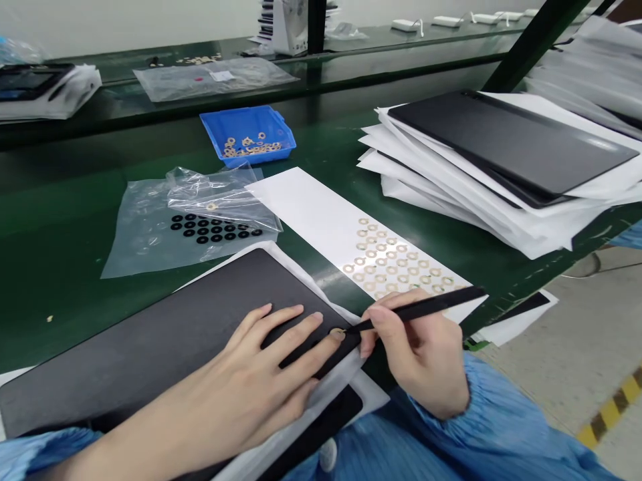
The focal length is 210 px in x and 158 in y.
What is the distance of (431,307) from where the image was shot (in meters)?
0.143

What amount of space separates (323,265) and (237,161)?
0.240 metres

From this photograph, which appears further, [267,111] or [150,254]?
[267,111]

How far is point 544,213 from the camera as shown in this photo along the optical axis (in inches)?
8.32

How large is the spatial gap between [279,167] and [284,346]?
1.062 feet

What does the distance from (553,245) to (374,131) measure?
288 mm

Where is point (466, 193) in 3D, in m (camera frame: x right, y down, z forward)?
(0.164, -0.072, 0.248)

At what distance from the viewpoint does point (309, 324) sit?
16.9 cm

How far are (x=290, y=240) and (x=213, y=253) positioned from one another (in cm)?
9.1

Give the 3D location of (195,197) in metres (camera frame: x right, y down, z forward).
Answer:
(-0.181, -0.083, 0.284)

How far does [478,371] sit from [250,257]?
0.235 m

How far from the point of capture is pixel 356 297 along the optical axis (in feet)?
0.733

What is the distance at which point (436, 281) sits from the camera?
0.242 metres

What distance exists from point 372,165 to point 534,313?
31.64 inches

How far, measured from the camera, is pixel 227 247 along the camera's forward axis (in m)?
0.239

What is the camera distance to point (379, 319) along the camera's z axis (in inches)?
5.89

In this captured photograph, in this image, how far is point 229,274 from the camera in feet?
0.688

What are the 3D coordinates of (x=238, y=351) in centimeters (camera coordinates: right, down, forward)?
(-6.0, 10.5, 14.6)

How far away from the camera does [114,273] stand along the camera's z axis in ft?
0.689
